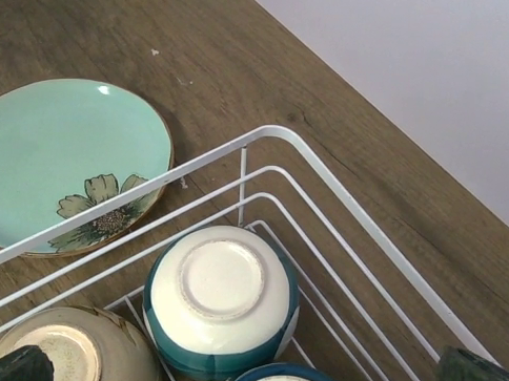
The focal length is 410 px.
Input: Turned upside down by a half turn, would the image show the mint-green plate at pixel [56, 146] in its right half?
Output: yes
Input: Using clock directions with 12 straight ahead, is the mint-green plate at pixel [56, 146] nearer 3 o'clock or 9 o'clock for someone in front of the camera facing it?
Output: 3 o'clock
